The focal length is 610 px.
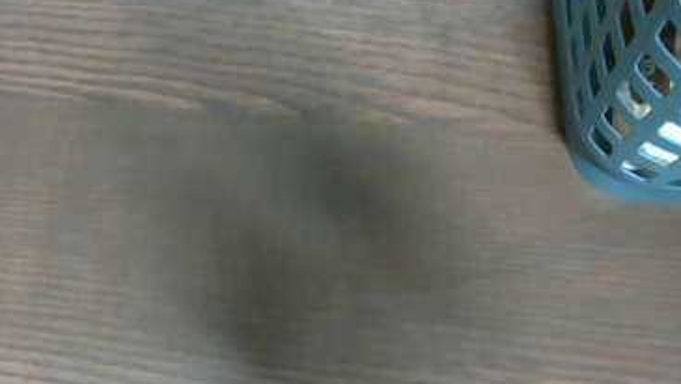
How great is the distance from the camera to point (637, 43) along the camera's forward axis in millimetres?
280

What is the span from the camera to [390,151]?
392 millimetres

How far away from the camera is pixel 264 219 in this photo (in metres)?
0.367

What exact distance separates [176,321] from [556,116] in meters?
0.278

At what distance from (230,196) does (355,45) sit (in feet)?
0.461

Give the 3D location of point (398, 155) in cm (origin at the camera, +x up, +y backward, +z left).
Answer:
(2.3, -39.1, -3.7)

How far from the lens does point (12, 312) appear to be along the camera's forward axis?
1.097ft

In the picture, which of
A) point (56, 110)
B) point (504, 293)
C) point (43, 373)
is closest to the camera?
point (43, 373)

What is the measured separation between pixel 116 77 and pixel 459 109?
0.752 ft

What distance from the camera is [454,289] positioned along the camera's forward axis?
14.01 inches

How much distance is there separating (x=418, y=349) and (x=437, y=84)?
180 millimetres

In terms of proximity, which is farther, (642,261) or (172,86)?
(172,86)

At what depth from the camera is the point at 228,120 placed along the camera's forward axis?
395 mm

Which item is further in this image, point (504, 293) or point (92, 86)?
point (92, 86)

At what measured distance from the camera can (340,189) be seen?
0.379 meters

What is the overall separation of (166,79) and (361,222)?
0.162m

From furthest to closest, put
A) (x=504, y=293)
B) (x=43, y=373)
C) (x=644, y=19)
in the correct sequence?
(x=504, y=293), (x=43, y=373), (x=644, y=19)

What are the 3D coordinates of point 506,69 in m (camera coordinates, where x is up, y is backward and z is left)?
(0.084, -0.425, -0.114)

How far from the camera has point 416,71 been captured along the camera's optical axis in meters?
0.420

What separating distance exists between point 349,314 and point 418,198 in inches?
3.37

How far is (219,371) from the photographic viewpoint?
0.328 m

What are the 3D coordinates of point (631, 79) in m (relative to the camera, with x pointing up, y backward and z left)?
(0.053, -0.291, -0.138)

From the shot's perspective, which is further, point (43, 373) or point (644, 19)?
point (43, 373)
